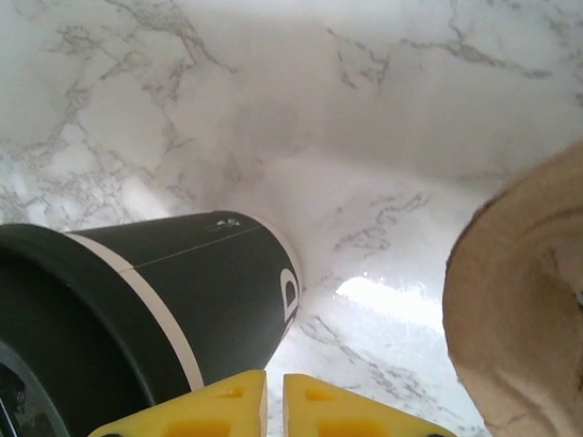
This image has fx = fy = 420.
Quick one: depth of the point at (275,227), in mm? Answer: 184 mm
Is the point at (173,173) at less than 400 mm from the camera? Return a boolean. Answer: true
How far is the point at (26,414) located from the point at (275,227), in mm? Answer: 121 mm
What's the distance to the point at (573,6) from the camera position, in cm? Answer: 12.8 cm
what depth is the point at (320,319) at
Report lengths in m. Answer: 0.185 m
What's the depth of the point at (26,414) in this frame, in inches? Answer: 3.0 in
